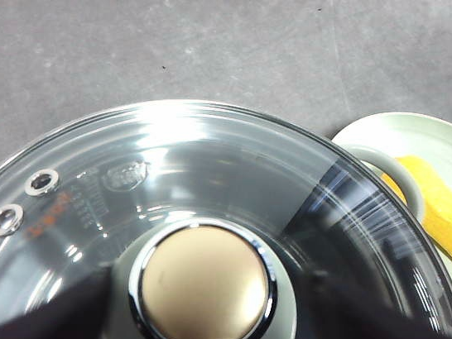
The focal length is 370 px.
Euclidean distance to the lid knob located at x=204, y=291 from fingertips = 0.7 inches.
